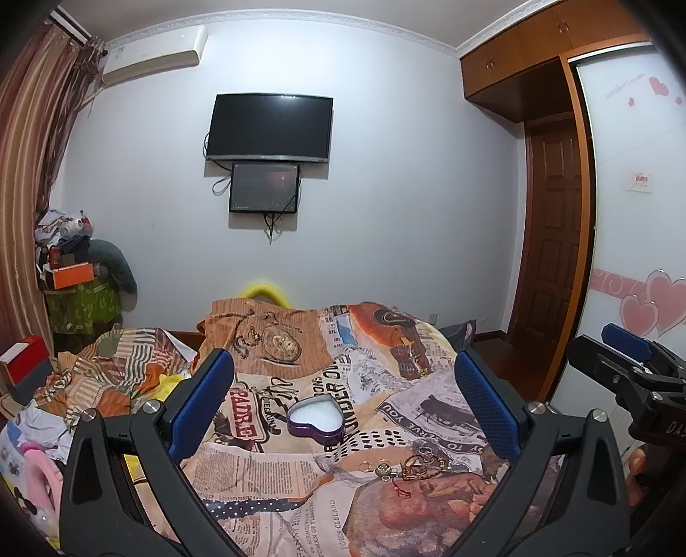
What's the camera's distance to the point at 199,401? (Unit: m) About 0.076m.
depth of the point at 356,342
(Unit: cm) Looks like 86.4cm.
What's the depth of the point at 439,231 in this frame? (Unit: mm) Roughly 1772mm from the viewpoint.
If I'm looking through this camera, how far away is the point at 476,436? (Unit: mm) It's 328mm away.
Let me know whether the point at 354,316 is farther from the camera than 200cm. no
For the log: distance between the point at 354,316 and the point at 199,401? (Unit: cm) I'd say 92.7cm.
